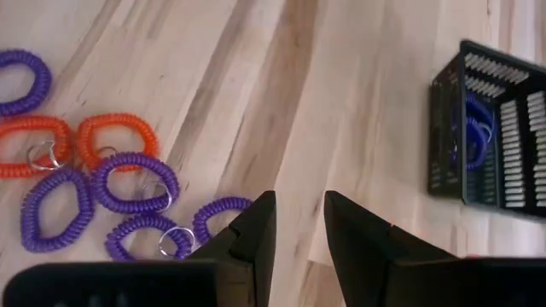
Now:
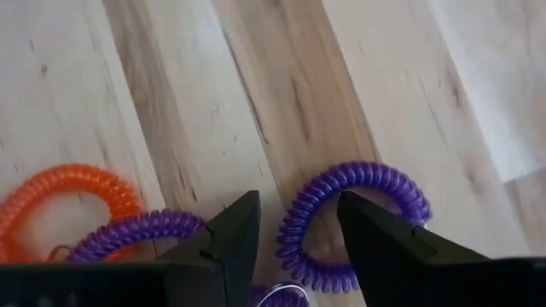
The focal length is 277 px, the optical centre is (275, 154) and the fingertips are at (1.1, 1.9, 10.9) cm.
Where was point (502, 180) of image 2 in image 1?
[309, 257]
